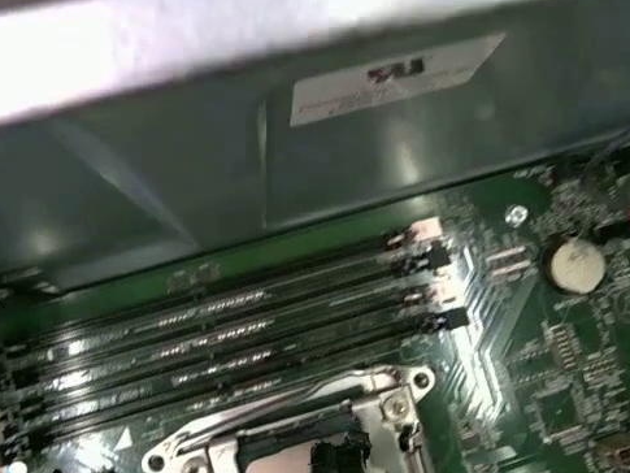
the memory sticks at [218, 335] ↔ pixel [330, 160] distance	3 in.
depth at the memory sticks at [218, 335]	7 in.
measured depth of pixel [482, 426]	7 in.
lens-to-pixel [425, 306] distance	7 in.
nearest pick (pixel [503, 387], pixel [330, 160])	Pixel [330, 160].
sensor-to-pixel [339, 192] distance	6 in.
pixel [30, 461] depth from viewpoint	6 in.
